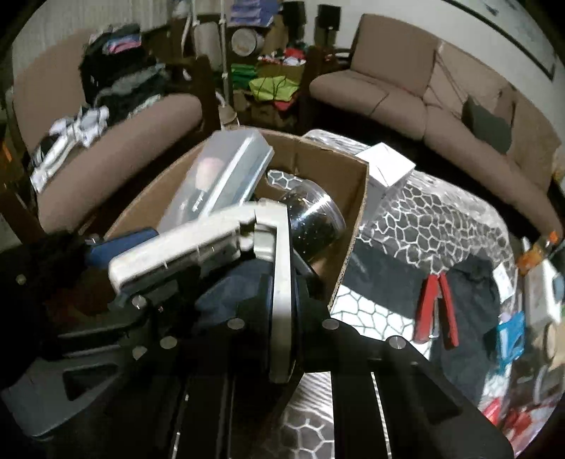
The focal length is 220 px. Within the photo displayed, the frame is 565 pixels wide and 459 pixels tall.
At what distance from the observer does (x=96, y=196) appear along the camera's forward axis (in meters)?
0.47

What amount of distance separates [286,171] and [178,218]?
0.506 ft

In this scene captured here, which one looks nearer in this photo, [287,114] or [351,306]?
[351,306]

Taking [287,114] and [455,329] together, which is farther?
[287,114]

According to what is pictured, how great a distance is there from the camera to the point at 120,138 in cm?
50.4

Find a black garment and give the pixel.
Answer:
[470, 282]

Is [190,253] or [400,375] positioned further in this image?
[190,253]

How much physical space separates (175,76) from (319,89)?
68.1 centimetres

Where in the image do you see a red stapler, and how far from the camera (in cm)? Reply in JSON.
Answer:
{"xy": [434, 307], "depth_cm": 25.3}

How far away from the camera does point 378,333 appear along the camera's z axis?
0.830 ft

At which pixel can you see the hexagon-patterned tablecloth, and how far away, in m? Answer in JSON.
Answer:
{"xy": [423, 219], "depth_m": 0.377}

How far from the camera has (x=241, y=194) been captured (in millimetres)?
212

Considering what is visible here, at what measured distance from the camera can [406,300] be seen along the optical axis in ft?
0.92

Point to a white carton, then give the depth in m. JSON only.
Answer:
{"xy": [384, 166], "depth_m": 0.309}

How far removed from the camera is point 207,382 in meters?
0.05

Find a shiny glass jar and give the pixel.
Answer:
(314, 219)

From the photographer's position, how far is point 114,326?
0.06m

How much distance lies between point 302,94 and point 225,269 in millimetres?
1167

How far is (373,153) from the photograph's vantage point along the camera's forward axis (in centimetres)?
32.8

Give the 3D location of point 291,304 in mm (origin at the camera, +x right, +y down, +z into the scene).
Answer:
(5, 36, 99)

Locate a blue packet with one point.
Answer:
(510,335)

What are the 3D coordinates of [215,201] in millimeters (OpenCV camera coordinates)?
(-59, -24, 191)

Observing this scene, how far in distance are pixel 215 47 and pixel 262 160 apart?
56.94 inches
